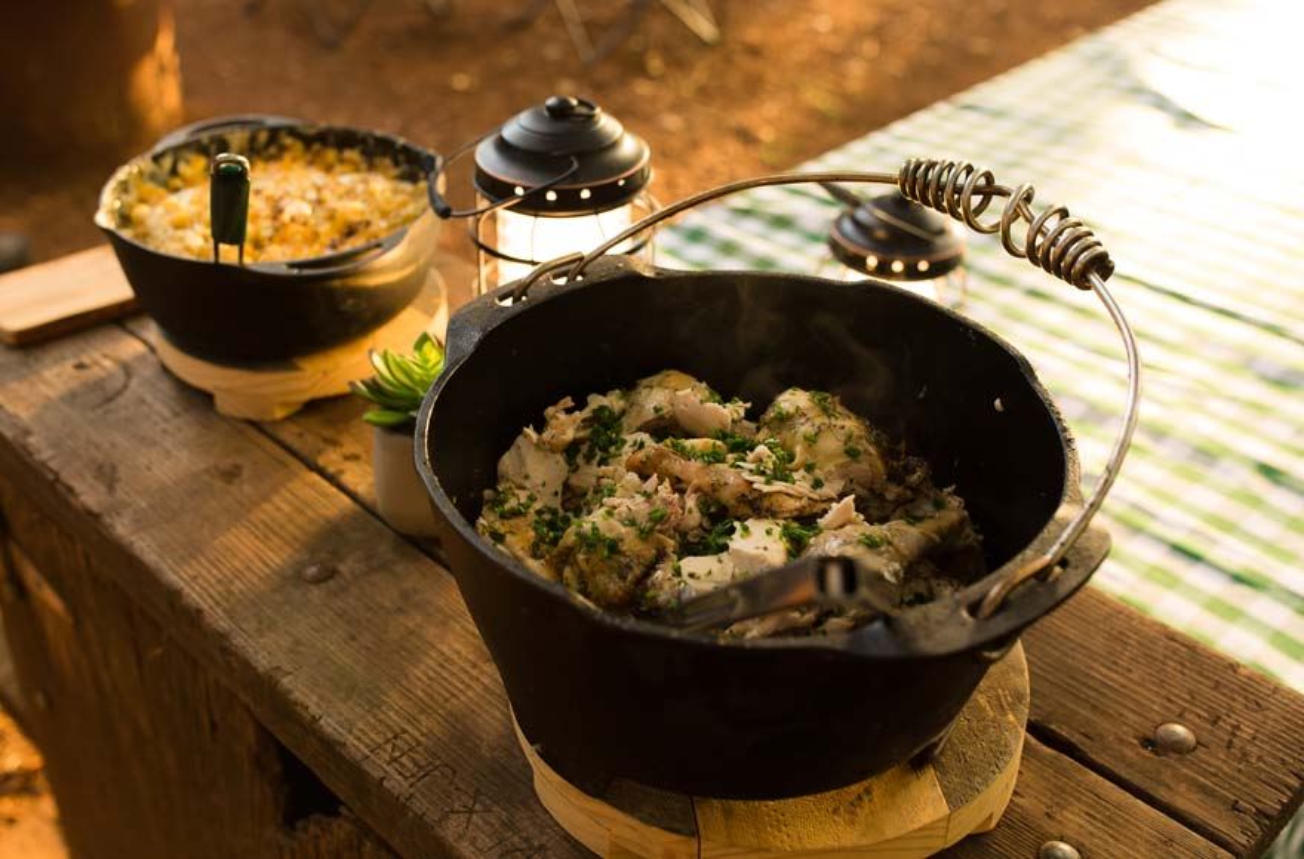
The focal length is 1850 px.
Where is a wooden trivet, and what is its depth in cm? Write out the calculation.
Pixel: (304, 370)
Edge pixels: (185, 382), (446, 323)
Apparent size = √((446 - 185)² + (382 - 323)²) = 268 px
Actual size ≈ 16.7 cm
Distance from the camera = focal length × actual size / apparent size = 1850 × 16.7 / 268 = 115.3 cm
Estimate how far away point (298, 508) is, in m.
1.083
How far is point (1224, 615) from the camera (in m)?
1.078
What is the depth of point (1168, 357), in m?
1.292
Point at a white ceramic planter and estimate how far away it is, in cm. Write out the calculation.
Pixel: (400, 483)
Edge pixels: (381, 428), (417, 535)
Apparent size = √((417 - 381)² + (535 - 428)²) = 113 px
Actual size ≈ 6.4 cm
Distance from the camera = focal length × actual size / apparent size = 1850 × 6.4 / 113 = 104.8 cm
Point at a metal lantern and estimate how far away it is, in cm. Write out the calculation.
Pixel: (554, 188)
Edge pixels: (473, 242), (636, 135)
Apparent size = √((636 - 473)² + (242 - 135)²) = 195 px
Actual size ≈ 11.1 cm
Distance from the camera = focal length × actual size / apparent size = 1850 × 11.1 / 195 = 105.3 cm
